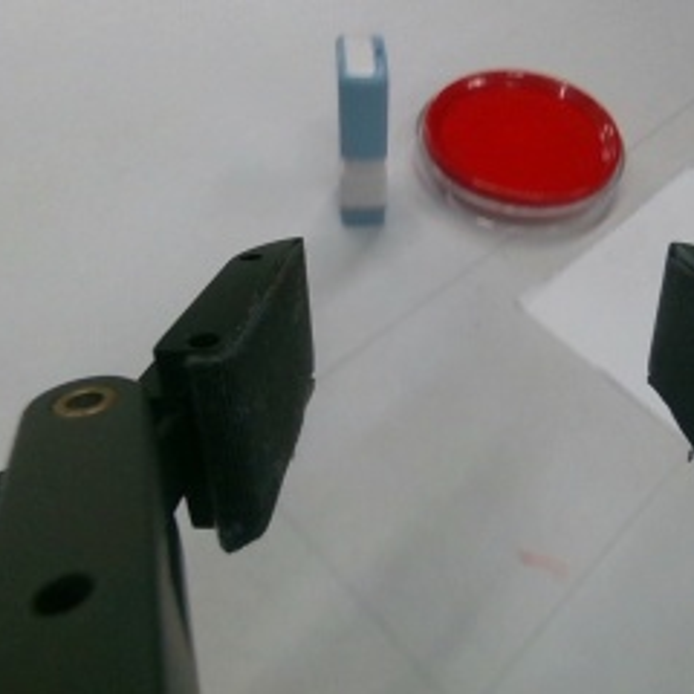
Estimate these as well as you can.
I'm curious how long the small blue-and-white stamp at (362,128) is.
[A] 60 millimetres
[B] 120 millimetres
A
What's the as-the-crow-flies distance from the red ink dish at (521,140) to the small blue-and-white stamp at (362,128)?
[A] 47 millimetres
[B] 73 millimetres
B
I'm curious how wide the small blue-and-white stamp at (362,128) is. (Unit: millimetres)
14 millimetres
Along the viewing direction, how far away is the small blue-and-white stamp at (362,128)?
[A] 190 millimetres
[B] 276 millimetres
A
